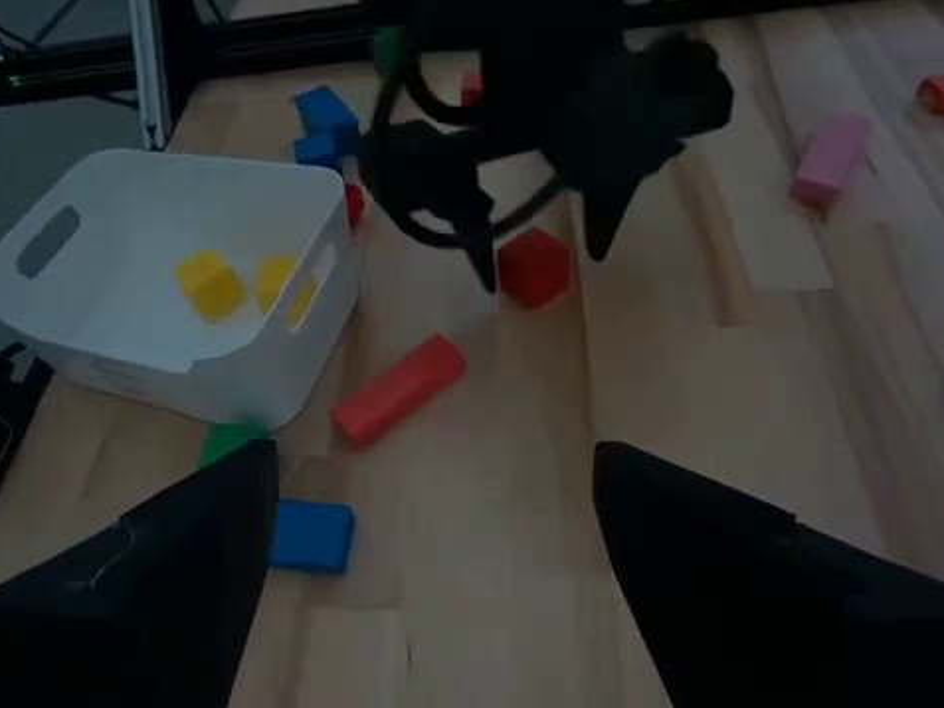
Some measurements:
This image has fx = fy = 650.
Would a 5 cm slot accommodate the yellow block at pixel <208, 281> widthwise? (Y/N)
Y.
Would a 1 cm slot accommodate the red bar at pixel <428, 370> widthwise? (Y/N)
N.
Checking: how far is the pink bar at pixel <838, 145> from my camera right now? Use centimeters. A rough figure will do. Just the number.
40
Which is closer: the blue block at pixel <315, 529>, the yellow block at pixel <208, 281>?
blue block
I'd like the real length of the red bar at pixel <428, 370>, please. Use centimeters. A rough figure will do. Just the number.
8
